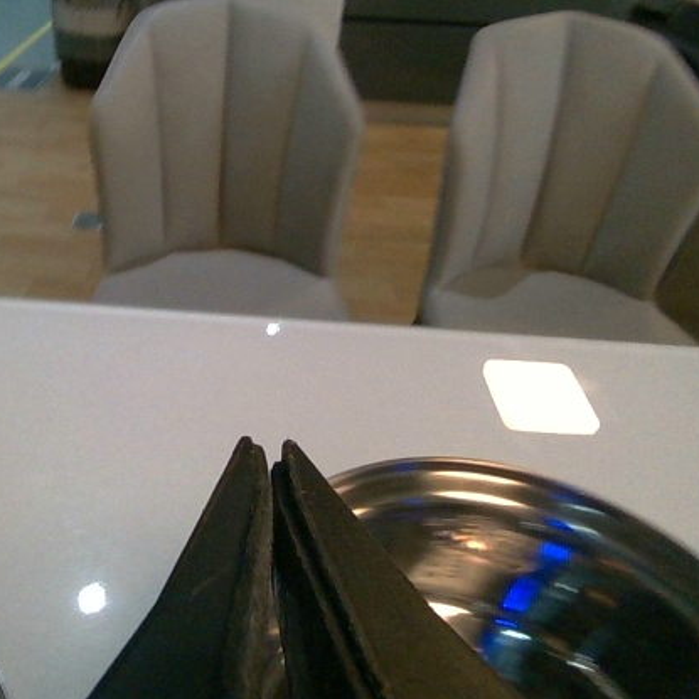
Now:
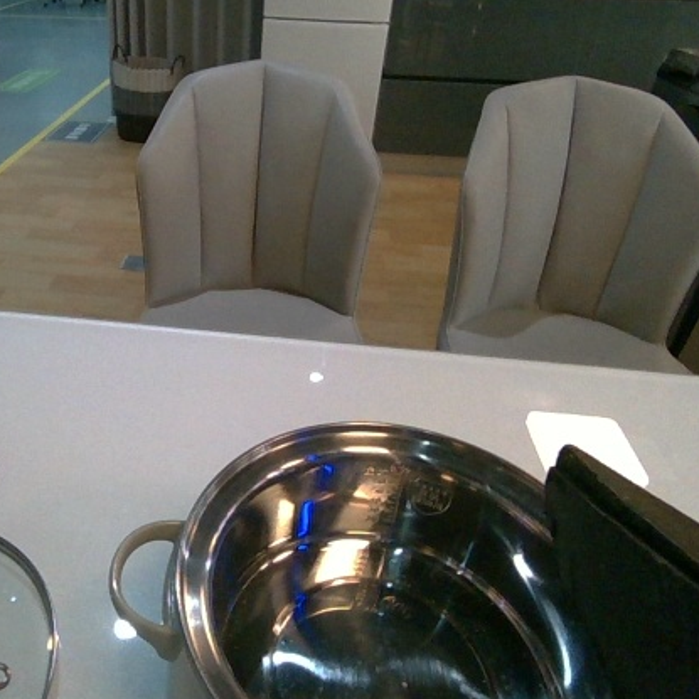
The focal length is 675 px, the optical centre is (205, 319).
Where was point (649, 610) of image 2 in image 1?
on the gripper
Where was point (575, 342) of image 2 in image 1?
[561, 301]
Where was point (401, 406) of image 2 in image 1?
[417, 397]
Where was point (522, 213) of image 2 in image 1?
[511, 164]
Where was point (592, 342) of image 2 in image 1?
[578, 301]
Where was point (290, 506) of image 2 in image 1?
hidden
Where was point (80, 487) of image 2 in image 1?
[42, 522]
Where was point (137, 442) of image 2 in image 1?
[110, 456]
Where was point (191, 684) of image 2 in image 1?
out of view
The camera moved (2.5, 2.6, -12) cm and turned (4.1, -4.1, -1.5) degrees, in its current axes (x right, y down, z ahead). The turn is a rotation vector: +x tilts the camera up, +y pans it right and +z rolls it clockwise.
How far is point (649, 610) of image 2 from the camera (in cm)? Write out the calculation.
Match in image 1: it moves with the camera, so can't triangulate
Depth ≈ 8.0 cm
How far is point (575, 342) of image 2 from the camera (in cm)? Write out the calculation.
Match in image 1: (561, 301)
Lens distortion: small
With the camera's turn undone = (561, 301) rotated by (-4.1, 4.1, 1.5) degrees = (625, 360)
Shift in x = 625 - 575 = 50 px
Pixels from centre = 625 - 205 = 420 px
Depth = (focal length * move right - pixels from centre * move ahead) / shift = (675 * 2.5 - 420 * (-12)) / 50 = (1687.5 - (-5040)) / 50 = 6727.5 / 50 = 134.6 cm
